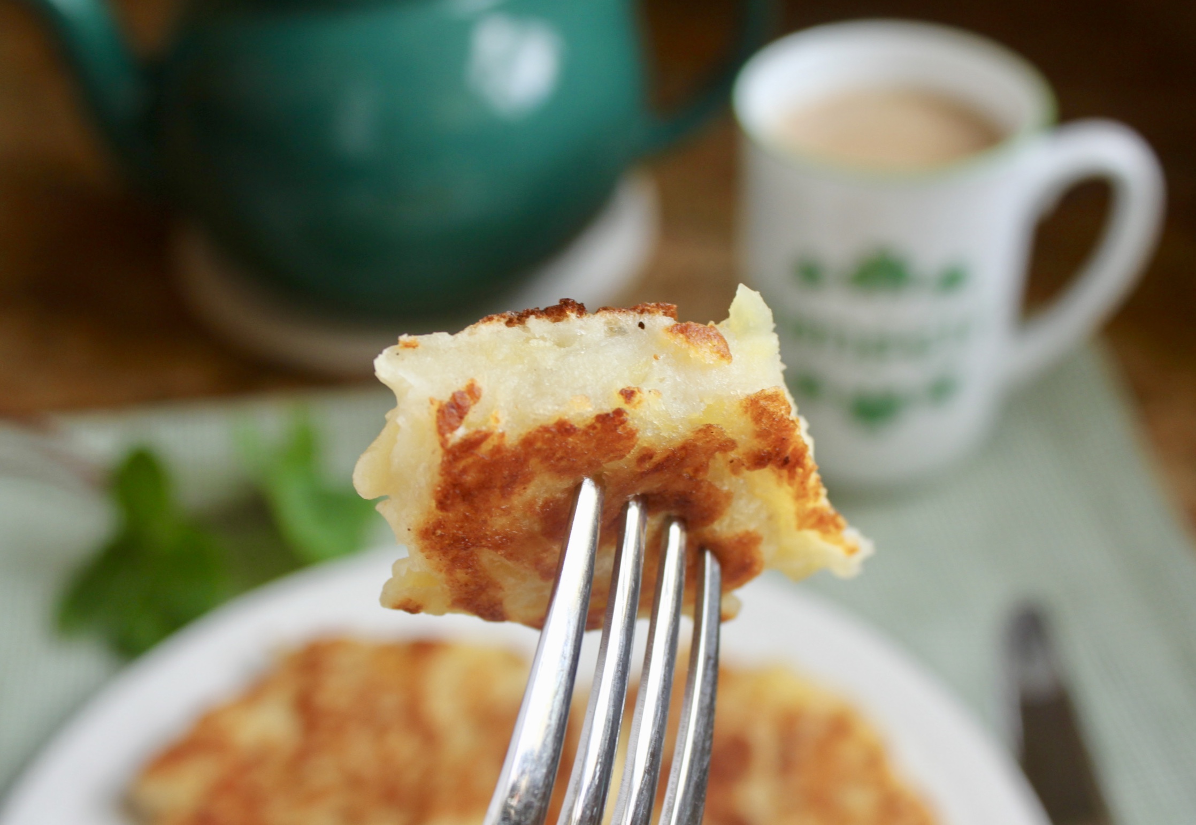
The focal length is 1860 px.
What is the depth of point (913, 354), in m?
0.46
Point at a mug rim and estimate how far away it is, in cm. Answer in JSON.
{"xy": [882, 174], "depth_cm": 43.3}
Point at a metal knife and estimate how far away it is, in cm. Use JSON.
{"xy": [1048, 726], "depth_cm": 40.9}
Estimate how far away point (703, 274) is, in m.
0.56
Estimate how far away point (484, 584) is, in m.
0.29
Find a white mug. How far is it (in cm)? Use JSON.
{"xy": [921, 246], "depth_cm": 44.0}
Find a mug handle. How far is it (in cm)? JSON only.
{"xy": [1113, 244], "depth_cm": 47.8}
